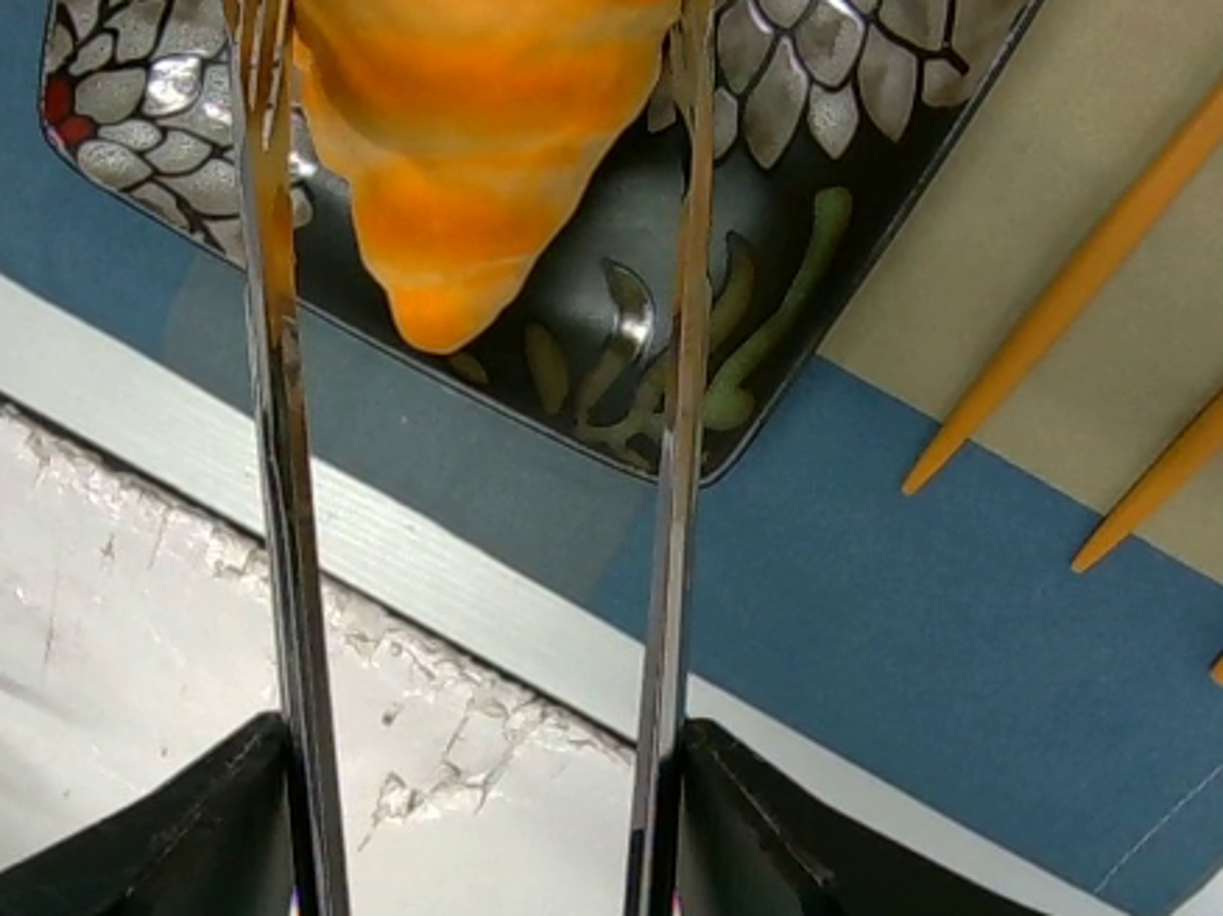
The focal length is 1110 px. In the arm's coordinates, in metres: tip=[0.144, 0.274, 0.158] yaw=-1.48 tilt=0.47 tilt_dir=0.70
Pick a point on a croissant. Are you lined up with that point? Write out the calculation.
Croissant: pixel (476, 54)
Going straight down, the gripper lands at: (645, 421)
Offset right in the image ≈ -0.019 m
Offset up in the image ≈ 0.082 m
Image right, in the arm's axes = (cos(yaw), sin(yaw)) = (cos(-1.48), sin(-1.48)) = (0.091, -0.996)
Image up, in the arm's axes = (-sin(yaw), cos(yaw)) = (0.996, 0.091)
Move = offset right * image right + offset up * image up = -0.019 * (0.091, -0.996) + 0.082 * (0.996, 0.091) = (0.080, 0.026) m
New position = tip + move = (0.144, 0.274) + (0.080, 0.026) = (0.224, 0.300) m
Distance to move = sqrt(0.080^2 + 0.026^2) = 0.084 m
Lined up (within 0.02 m)? 0.084 >= 0.02, so no
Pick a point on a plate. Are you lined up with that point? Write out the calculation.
Plate: pixel (866, 26)
Going straight down, the gripper lands at: (645, 421)
Offset right in the image ≈ 0.040 m
Offset up in the image ≈ 0.085 m
Image right, in the arm's axes = (cos(yaw), sin(yaw)) = (cos(-1.48), sin(-1.48)) = (0.091, -0.996)
Image up, in the arm's axes = (-sin(yaw), cos(yaw)) = (0.996, 0.091)
Move = offset right * image right + offset up * image up = 0.040 * (0.091, -0.996) + 0.085 * (0.996, 0.091) = (0.088, -0.032) m
New position = tip + move = (0.144, 0.274) + (0.088, -0.032) = (0.232, 0.242) m
Distance to move = sqrt(0.088^2 + (-0.032)^2) = 0.094 m
Lined up (within 0.02 m)? 0.094 >= 0.02, so no
